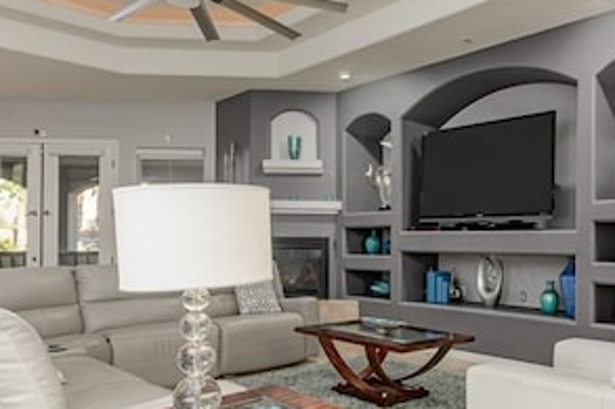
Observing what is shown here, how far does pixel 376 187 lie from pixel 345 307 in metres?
1.38

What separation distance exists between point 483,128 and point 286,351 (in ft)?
8.63

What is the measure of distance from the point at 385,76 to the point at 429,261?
1958mm

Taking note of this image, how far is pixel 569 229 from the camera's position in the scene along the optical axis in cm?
487

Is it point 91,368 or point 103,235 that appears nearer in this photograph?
point 91,368

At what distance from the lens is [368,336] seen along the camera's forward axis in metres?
3.84

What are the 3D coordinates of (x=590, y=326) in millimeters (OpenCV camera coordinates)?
(2147, 921, 4238)

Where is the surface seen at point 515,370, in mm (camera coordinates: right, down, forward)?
(799, 639, 2194)

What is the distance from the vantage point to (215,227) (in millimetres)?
1649

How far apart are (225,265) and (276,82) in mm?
5383

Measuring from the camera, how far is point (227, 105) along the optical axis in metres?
7.97

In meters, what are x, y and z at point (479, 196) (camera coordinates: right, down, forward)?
(1.58, -0.08, 5.37)

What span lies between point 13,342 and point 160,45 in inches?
202

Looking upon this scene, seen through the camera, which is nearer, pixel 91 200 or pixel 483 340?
pixel 483 340

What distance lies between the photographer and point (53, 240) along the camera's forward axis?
840cm

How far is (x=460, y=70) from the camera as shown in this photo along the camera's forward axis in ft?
18.0

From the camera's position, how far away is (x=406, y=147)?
615cm

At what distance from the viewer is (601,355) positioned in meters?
2.54

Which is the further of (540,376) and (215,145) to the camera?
(215,145)

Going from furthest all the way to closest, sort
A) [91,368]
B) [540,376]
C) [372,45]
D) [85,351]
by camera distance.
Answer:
[372,45]
[85,351]
[91,368]
[540,376]

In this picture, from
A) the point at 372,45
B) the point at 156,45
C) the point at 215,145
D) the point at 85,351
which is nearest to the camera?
the point at 85,351

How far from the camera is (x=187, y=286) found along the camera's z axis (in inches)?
63.4

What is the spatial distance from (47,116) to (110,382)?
20.9 ft
